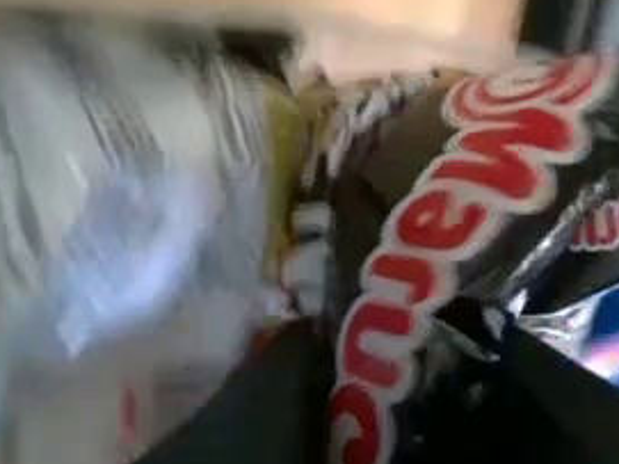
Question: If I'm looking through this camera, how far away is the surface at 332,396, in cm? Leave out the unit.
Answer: 8.8

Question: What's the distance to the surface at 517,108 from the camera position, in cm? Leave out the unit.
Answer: 9.6

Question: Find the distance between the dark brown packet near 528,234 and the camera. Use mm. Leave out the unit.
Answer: 89

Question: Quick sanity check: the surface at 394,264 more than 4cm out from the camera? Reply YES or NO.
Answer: YES.

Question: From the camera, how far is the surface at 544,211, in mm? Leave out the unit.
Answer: 89

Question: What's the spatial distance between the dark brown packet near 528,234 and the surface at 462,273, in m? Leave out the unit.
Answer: 0.010

